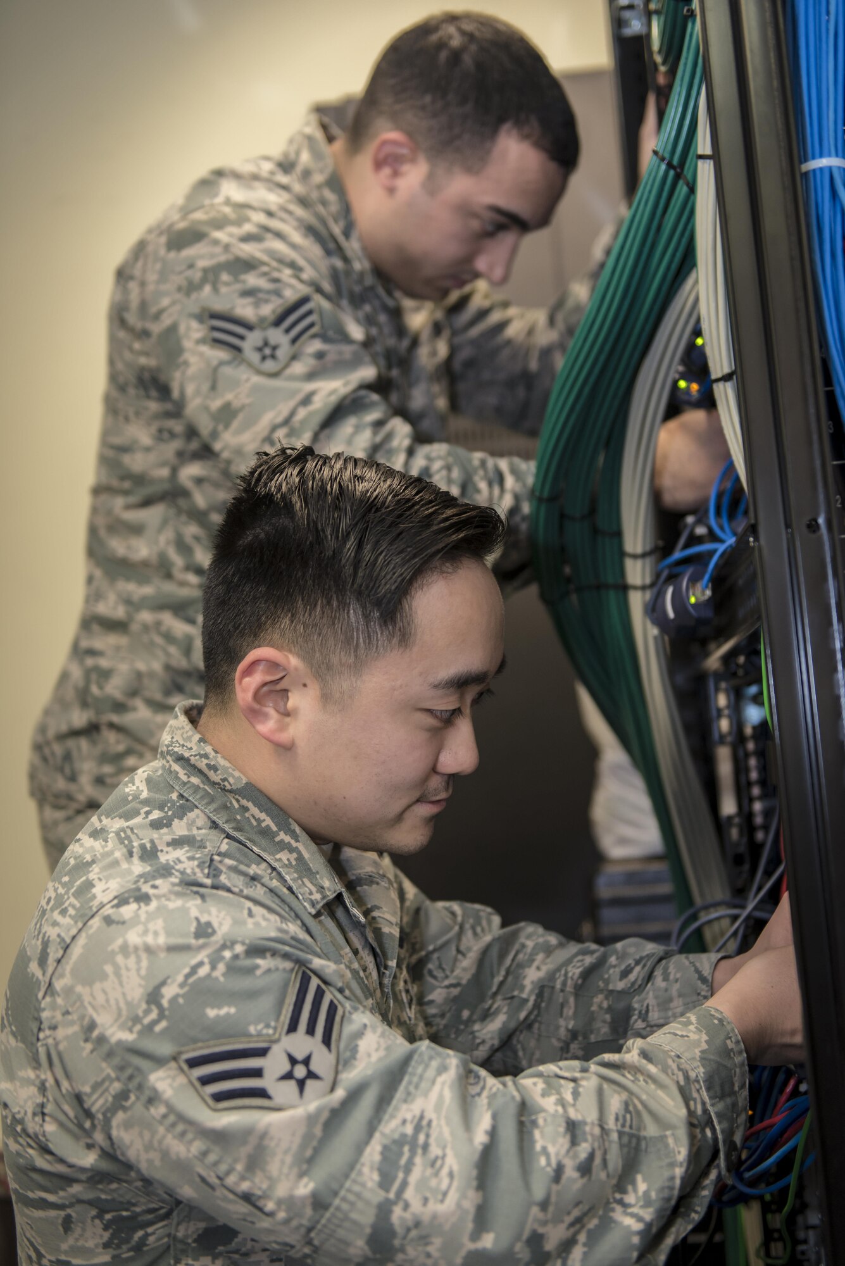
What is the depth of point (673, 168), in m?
1.219
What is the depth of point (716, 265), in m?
1.070
